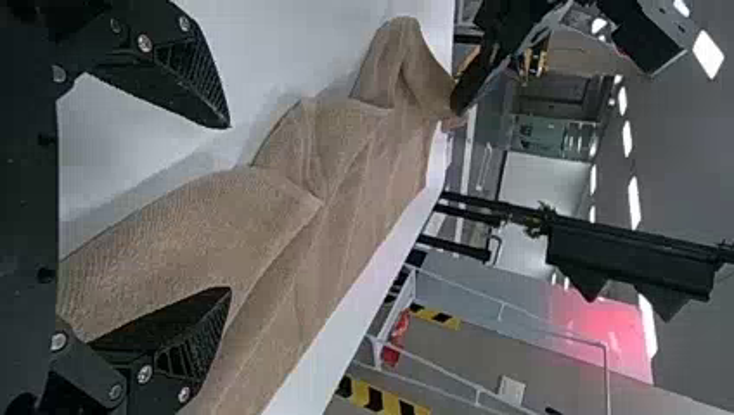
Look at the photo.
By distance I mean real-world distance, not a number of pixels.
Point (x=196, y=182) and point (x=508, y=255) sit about 372.8 in from each other.
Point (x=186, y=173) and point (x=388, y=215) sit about 13.8 in from each other.
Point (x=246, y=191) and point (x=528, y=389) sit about 86.8 in from each other.
